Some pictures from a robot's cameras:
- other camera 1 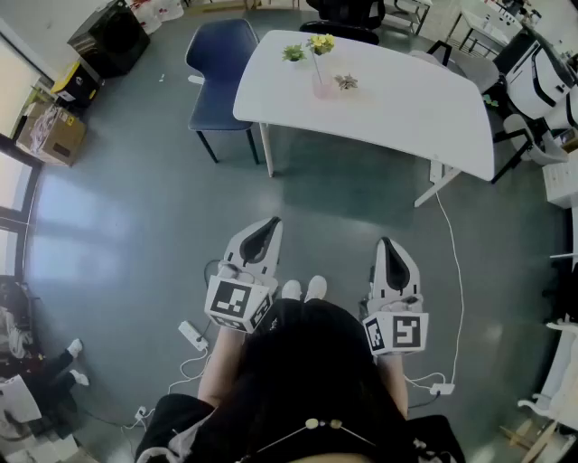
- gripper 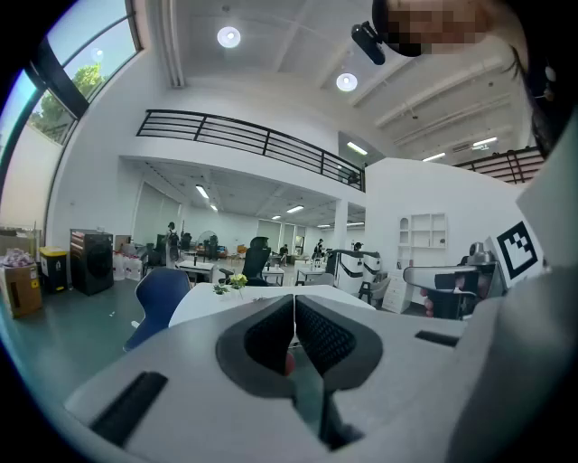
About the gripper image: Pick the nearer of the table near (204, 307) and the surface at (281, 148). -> table near (204, 307)
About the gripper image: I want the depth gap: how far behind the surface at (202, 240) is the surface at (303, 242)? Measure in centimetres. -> 188
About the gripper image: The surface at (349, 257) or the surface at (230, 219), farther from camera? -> surface at (230, 219)
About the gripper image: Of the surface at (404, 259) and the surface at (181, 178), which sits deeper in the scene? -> surface at (181, 178)
